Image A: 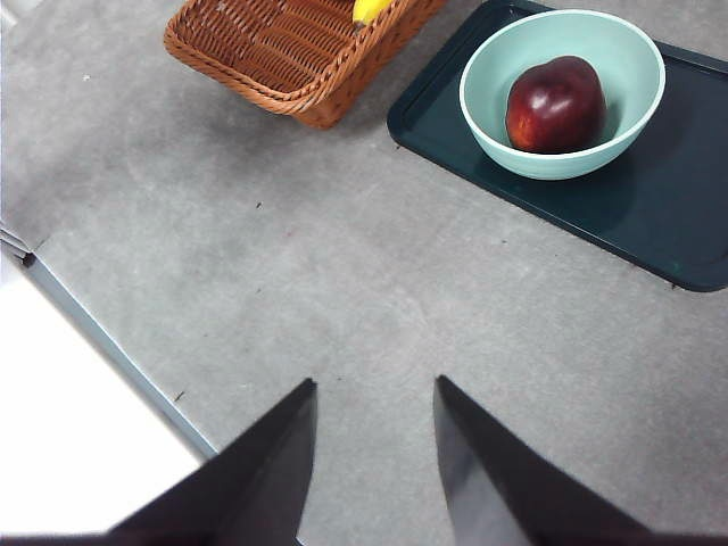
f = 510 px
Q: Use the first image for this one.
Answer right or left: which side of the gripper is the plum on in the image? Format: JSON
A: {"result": "right"}
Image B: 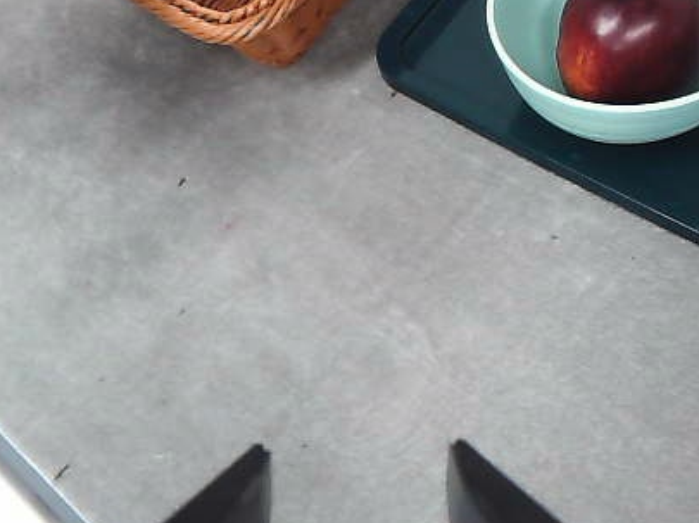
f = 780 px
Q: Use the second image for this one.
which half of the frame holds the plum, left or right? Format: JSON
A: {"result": "right"}
